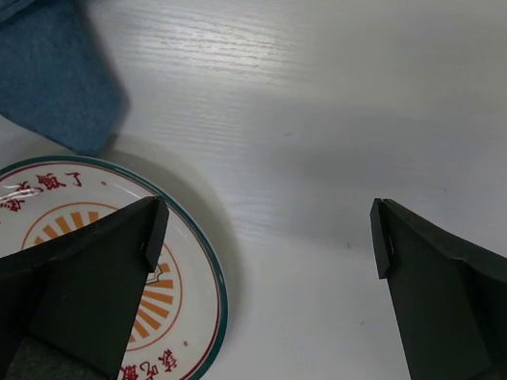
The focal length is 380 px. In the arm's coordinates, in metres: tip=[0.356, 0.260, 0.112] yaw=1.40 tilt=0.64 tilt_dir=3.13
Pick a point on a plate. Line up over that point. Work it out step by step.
Plate: pixel (43, 197)
Where the gripper would land: (291, 153)
Offset right in the image: about -0.170 m
Offset up in the image: about -0.032 m
Image right, in the arm's axes = (cos(yaw), sin(yaw)) = (cos(1.40), sin(1.40)) = (0.170, 0.985)
Image up, in the arm's axes = (-sin(yaw), cos(yaw)) = (-0.985, 0.170)
Move = offset right * image right + offset up * image up = -0.170 * (0.170, 0.985) + (-0.032) * (-0.985, 0.170) = (0.003, -0.173) m
New position = tip + move = (0.356, 0.260) + (0.003, -0.173) = (0.359, 0.087) m
Distance to move = sqrt(0.003^2 + (-0.173)^2) = 0.173 m
Lined up to begin with (within 0.02 m)? 0.173 >= 0.02, so no
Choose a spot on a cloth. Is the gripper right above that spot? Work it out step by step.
Cloth: pixel (35, 69)
Where the gripper would land: (291, 153)
Offset right in the image: about -0.145 m
Offset up in the image: about 0.053 m
Image right, in the arm's axes = (cos(yaw), sin(yaw)) = (cos(1.40), sin(1.40)) = (0.170, 0.985)
Image up, in the arm's axes = (-sin(yaw), cos(yaw)) = (-0.985, 0.170)
Move = offset right * image right + offset up * image up = -0.145 * (0.170, 0.985) + 0.053 * (-0.985, 0.170) = (-0.077, -0.134) m
New position = tip + move = (0.356, 0.260) + (-0.077, -0.134) = (0.279, 0.126) m
Distance to move = sqrt((-0.077)^2 + (-0.134)^2) = 0.155 m
Lined up (within 0.02 m)? 0.155 >= 0.02, so no
